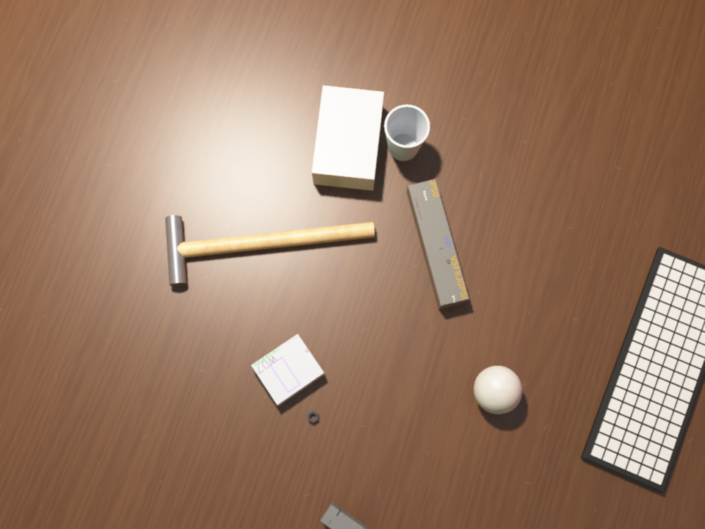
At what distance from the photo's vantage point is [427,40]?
56.03 inches

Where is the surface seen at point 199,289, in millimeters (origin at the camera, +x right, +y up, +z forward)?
(-244, -39, 1332)

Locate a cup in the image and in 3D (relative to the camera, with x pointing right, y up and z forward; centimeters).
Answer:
(406,131), at (8.9, 21.9, 137.4)

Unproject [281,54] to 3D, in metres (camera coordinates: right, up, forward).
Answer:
(-0.120, 0.355, 1.417)

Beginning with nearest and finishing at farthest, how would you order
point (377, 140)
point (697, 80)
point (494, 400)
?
point (494, 400)
point (377, 140)
point (697, 80)

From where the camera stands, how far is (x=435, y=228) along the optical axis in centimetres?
131.5

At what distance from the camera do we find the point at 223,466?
127.5 cm

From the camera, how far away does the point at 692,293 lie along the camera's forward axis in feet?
4.314

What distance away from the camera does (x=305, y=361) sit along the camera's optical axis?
1281 mm

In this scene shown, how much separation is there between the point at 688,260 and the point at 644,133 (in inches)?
8.85

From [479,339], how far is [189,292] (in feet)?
1.527

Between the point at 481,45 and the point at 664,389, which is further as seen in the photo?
the point at 481,45

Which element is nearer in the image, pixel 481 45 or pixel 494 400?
pixel 494 400

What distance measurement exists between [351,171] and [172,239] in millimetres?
303

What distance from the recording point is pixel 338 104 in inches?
52.53

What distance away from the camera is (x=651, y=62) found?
141.5cm

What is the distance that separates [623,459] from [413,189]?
52.2 cm

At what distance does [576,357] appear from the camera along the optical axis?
51.59 inches
